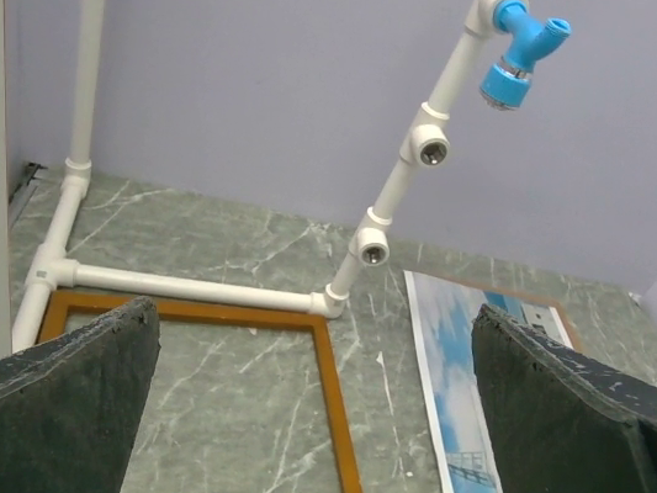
the depth at pixel (398, 392) (cm)? Digits only. 69.0
the depth at pixel (612, 224) (cm)? Digits only. 98.5
the depth at pixel (626, 233) (cm)? Digits only. 100.0
the depth at pixel (592, 26) (cm)? Digits only. 74.4
the depth at pixel (586, 340) (cm)? Digits only. 91.5
the depth at pixel (74, 102) (cm)? Digits only. 69.6
Estimate how far from the lens pixel (200, 483) is. Measure in cm. Digits only. 52.5
How far is pixel (200, 483) away from pixel (626, 233) (cm)? Digits only. 88.2
